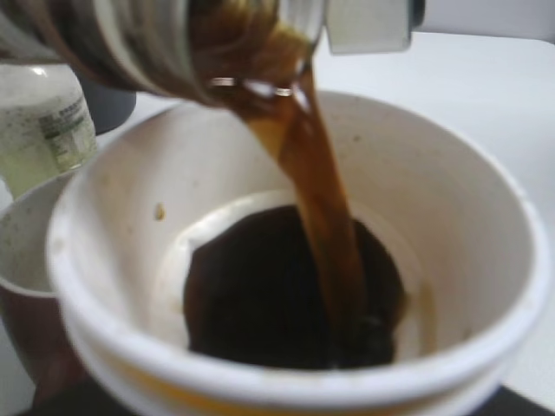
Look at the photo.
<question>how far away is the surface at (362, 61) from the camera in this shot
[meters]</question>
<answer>0.493 m</answer>
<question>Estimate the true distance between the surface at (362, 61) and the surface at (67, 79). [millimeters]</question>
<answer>348 mm</answer>
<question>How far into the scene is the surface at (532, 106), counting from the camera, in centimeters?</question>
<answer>39.9 cm</answer>
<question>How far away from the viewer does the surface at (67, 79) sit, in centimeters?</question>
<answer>22.9 cm</answer>
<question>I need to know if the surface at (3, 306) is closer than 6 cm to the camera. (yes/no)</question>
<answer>no</answer>
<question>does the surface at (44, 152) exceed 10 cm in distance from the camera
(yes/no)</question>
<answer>yes</answer>
